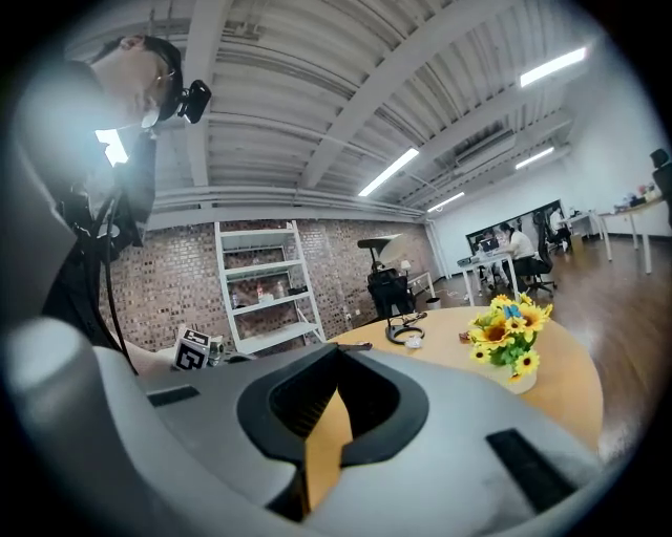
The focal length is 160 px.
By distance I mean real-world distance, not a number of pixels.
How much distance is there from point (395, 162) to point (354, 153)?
0.825 meters

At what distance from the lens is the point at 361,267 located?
3.444 m

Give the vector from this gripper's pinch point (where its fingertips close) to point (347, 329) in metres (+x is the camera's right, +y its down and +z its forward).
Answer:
(0.213, 1.129, 2.739)

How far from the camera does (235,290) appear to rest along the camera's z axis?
205.0 centimetres

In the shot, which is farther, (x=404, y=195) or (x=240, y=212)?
(x=404, y=195)

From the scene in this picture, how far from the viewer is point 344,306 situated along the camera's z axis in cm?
295.2

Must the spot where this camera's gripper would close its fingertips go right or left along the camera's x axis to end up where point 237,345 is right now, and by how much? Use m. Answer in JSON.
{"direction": "left", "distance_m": 0.978}

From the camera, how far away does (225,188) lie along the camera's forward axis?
1744mm

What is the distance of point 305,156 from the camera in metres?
2.169

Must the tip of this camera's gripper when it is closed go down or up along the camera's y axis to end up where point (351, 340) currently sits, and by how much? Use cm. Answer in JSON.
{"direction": "down", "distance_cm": 33.1}

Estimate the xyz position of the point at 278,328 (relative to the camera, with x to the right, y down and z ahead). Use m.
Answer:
(-0.852, 0.929, 2.209)

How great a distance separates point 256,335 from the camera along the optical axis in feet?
6.662

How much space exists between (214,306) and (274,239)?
127.5 cm

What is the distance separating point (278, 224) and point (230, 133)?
1597mm

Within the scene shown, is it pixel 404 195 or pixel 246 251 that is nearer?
pixel 246 251

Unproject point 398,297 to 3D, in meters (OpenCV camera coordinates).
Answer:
(0.835, 0.411, 2.026)

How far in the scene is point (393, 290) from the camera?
6.481 ft

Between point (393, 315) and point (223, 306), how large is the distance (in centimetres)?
237.8

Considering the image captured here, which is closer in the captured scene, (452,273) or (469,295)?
(469,295)

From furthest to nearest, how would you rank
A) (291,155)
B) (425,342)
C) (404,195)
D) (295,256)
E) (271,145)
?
(404,195) > (295,256) > (291,155) > (271,145) > (425,342)

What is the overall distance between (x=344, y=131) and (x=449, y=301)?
3601 millimetres

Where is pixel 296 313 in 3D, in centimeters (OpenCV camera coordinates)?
(-62.8, 74.3, 244.5)

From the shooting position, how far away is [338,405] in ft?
1.084

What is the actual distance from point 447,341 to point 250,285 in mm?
2384

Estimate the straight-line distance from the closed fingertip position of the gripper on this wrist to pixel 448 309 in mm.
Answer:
869

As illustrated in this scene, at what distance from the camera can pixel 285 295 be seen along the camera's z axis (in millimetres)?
2414

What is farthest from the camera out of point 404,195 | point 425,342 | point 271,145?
point 404,195
